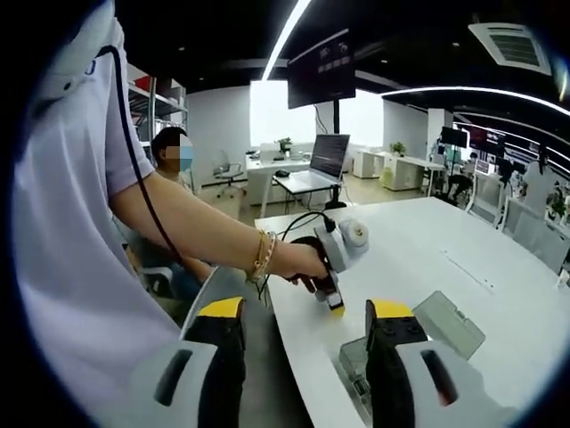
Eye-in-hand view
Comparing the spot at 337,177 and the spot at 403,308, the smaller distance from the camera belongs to the spot at 403,308.
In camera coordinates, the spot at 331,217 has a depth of 816 millimetres.
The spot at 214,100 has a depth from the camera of 3741 millimetres.
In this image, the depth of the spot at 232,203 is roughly 3271 millimetres.
